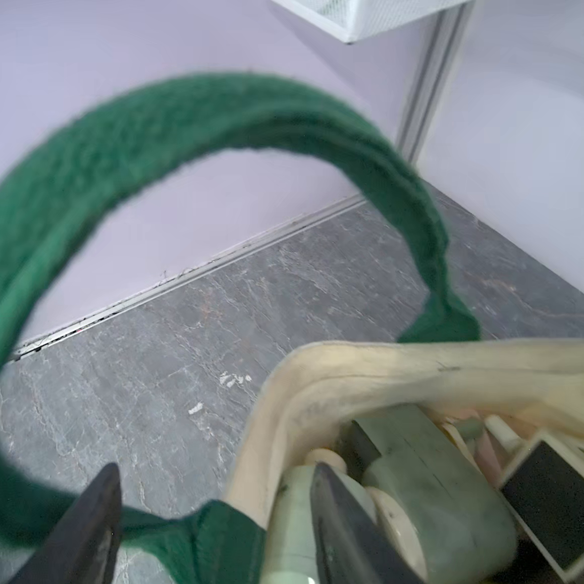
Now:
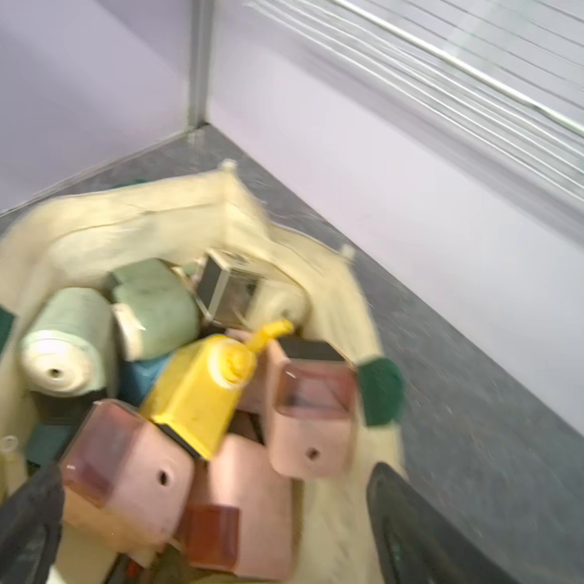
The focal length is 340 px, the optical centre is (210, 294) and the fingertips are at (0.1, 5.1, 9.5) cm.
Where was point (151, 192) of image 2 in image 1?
[476, 350]
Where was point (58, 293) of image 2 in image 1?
[299, 468]
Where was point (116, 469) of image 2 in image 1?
out of view
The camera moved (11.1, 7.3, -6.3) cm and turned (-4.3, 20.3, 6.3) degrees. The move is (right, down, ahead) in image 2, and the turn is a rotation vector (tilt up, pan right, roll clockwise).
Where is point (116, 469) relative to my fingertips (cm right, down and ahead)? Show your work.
In image 1: out of view, so can't triangulate
Depth ≈ 21.4 cm
Right of the camera ≈ -5.9 cm
Down from the camera ≈ 10.3 cm
Offset = (right, down, depth) − fingertips = (-5.9, 10.3, 21.4) − (0.1, 5.1, 9.5) = (-6.0, 5.2, 11.9) cm
Between the fingers? no
